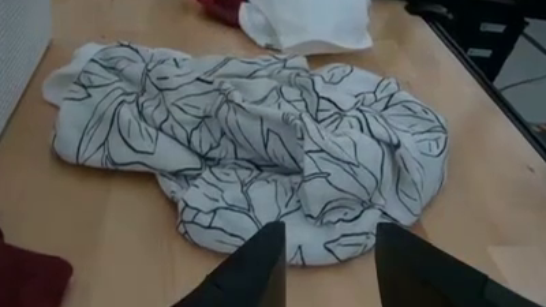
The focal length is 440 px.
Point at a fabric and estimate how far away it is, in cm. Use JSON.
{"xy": [272, 141], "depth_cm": 29.0}
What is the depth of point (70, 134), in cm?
29.3
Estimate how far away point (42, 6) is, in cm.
37.5
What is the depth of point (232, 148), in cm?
30.0
